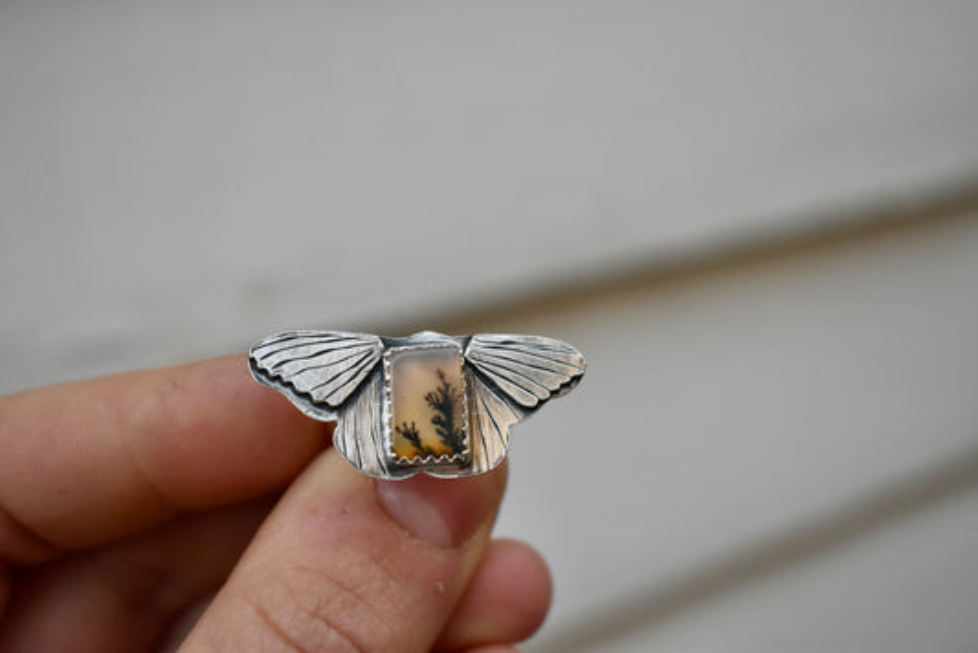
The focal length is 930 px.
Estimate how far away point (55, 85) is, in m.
0.136
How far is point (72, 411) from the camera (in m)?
0.120
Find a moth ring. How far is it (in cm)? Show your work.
Location: (415, 393)
Opposite edges: (254, 375), (569, 389)
Size in the image = sqrt((569 - 254)^2 + (389 - 375)^2) = 315 px
Actual size ≈ 3.3 cm
Distance from the camera = focal length * actual size / size in the image = 930 * 3.3 / 315 = 9.7 cm
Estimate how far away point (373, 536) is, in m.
0.101
